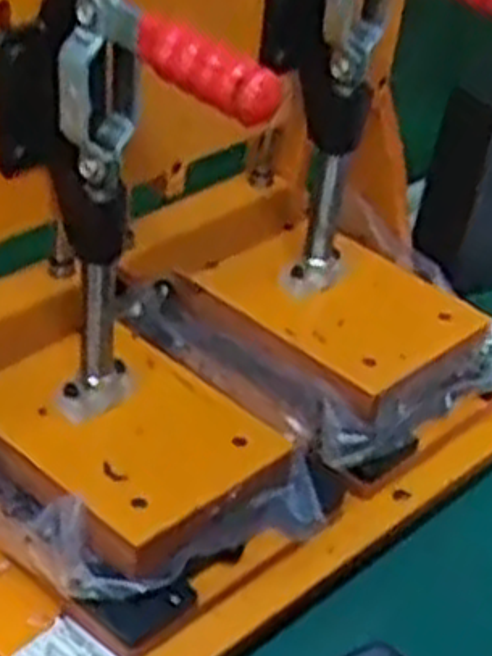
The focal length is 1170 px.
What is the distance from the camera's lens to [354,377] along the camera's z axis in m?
0.60

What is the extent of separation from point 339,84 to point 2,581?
28.6 cm

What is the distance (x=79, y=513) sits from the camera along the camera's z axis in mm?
502

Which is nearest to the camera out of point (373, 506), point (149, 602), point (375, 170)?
point (149, 602)

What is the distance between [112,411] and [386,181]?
0.24 m

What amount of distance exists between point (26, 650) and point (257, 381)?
0.20 metres

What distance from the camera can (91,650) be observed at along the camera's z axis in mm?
490

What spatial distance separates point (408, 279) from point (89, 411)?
0.21 metres

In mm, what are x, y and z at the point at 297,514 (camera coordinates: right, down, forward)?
(25, 89, 552)

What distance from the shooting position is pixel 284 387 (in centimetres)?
60.4

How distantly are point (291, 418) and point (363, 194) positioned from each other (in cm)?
17.5

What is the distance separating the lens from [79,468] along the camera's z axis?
0.53 meters

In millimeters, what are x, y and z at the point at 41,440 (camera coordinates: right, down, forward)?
(-95, 52, 536)

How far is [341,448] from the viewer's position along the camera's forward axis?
0.57m

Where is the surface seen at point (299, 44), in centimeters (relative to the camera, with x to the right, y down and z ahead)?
(2.5, -13.3, 58.6)

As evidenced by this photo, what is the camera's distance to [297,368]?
1.998ft

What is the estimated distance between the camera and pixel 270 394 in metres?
0.60

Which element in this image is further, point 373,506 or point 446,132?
point 446,132

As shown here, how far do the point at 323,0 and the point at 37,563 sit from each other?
291 millimetres

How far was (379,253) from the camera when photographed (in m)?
0.68

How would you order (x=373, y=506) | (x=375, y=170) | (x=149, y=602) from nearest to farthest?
1. (x=149, y=602)
2. (x=373, y=506)
3. (x=375, y=170)

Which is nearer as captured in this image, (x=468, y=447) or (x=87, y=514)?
(x=87, y=514)

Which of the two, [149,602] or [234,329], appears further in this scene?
[234,329]
